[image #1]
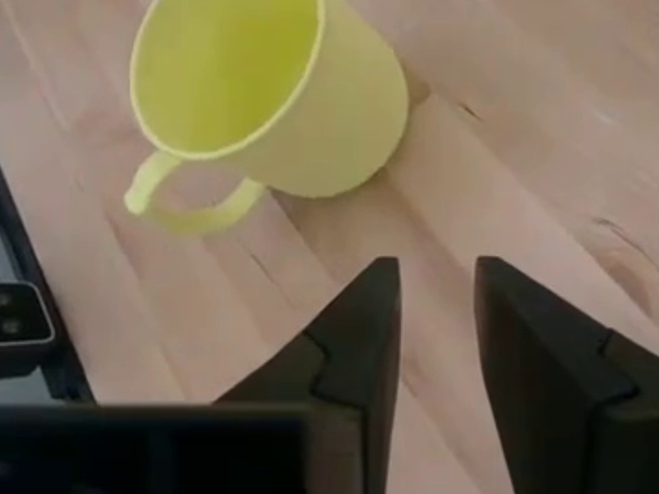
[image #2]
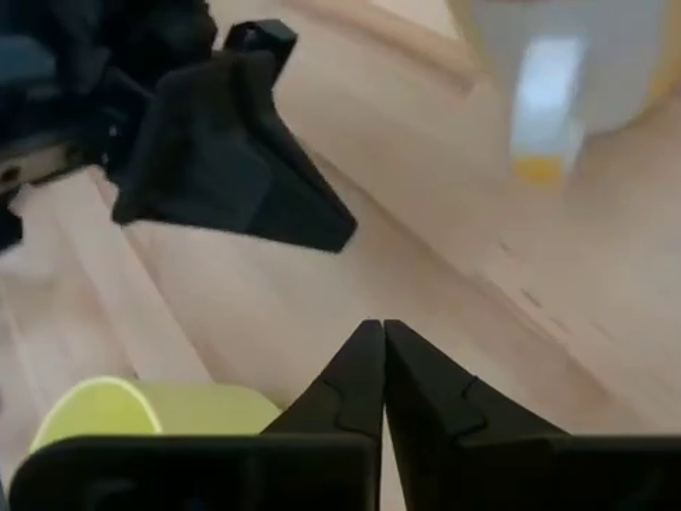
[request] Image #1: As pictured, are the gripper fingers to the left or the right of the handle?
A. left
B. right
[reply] B
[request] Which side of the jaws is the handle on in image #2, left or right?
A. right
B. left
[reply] A
